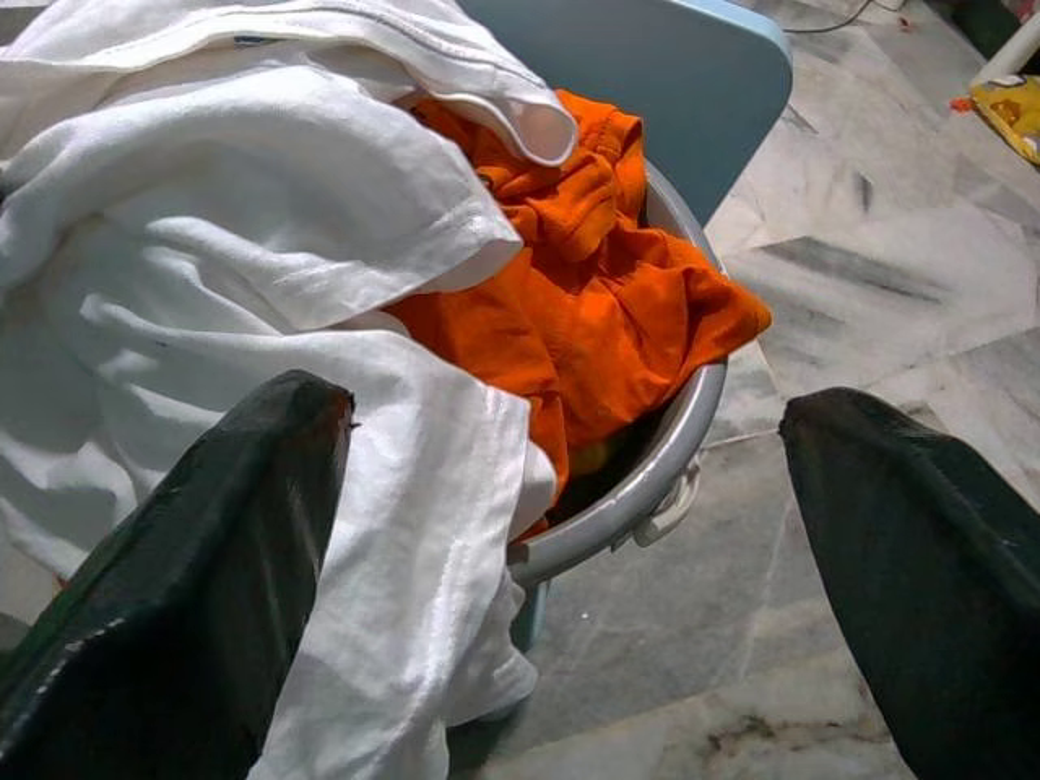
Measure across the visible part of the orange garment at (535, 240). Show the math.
Physical size ≈ 17.1 cm
Edges: (421, 102), (665, 398)
Apparent size = sqrt((665 - 421)^2 + (398 - 102)^2) = 384 px
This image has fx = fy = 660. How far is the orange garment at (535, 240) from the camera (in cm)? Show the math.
Distance from the camera = focal length * physical size / apparent size = 660 * 17.1 / 384 = 29.4 cm
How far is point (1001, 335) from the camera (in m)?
1.10
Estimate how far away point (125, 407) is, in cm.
19.2
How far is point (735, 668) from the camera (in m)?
0.79
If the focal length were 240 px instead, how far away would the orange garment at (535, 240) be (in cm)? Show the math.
Distance from the camera = focal length * physical size / apparent size = 240 * 17.1 / 384 = 10.7 cm
